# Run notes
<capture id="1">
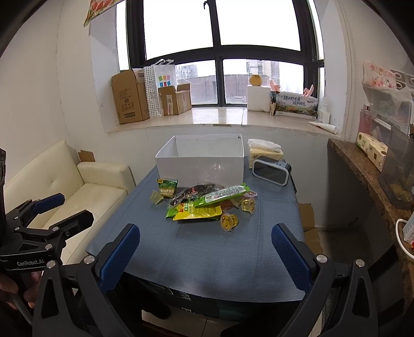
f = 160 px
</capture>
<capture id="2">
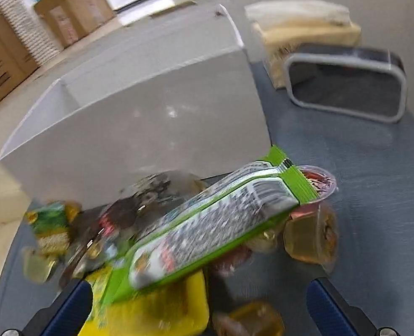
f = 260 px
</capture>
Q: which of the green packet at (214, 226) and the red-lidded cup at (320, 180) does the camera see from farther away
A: the red-lidded cup
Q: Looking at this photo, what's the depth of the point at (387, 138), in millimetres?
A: 218 mm
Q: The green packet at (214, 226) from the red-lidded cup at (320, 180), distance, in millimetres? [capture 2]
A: 92 mm
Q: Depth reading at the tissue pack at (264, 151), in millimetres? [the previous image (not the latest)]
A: 565 mm
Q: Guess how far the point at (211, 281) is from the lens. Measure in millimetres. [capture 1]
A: 278 mm
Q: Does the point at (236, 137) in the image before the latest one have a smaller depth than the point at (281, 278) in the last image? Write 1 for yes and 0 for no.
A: 0
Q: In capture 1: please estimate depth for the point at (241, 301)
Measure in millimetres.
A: 235 mm
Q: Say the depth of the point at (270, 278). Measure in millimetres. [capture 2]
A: 169 mm
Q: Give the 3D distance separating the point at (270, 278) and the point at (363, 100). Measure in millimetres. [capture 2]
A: 204 mm
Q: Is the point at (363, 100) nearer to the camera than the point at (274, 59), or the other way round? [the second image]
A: the point at (363, 100)
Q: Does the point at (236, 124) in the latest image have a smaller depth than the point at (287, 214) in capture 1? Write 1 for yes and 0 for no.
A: 1
